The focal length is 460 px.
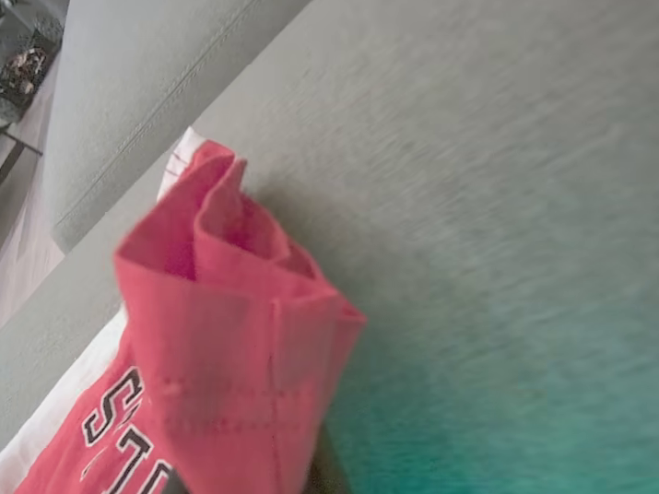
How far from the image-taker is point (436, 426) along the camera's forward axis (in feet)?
0.341

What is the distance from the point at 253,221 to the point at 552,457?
0.081m

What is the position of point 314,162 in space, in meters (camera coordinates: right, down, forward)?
(-0.006, -0.030, 0.172)

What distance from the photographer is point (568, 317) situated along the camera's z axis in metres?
0.100

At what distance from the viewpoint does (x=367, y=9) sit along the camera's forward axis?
20.2 centimetres

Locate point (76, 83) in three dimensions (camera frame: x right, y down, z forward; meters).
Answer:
(-0.312, -0.204, 0.550)

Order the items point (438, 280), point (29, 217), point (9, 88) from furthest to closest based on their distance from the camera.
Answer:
point (9, 88), point (29, 217), point (438, 280)

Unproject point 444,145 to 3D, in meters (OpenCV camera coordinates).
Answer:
(0.031, -0.028, 0.139)

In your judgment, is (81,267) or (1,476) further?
(81,267)

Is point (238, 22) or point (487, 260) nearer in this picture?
point (487, 260)

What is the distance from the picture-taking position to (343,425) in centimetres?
11.6

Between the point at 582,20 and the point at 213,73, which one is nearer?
the point at 582,20

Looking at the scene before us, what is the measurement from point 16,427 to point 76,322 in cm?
7.4

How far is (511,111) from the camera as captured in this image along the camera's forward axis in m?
0.132

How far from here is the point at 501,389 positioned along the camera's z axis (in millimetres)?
100

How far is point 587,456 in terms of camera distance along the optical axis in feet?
0.285

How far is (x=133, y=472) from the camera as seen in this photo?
105 millimetres

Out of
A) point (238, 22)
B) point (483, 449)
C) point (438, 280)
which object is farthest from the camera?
point (238, 22)

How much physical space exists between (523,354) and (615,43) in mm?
78

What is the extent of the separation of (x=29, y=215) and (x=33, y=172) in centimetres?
32.8

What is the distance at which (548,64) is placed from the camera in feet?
0.434

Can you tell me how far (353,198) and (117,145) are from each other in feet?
1.271

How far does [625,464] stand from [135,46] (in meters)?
0.512
